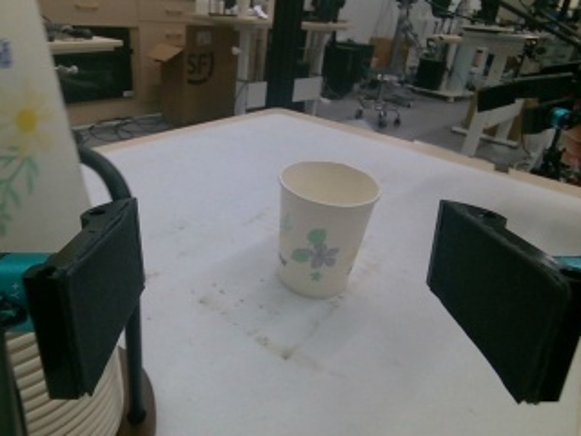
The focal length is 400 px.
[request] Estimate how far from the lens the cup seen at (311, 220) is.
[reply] 24.8 cm
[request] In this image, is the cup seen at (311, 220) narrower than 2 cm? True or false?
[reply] false
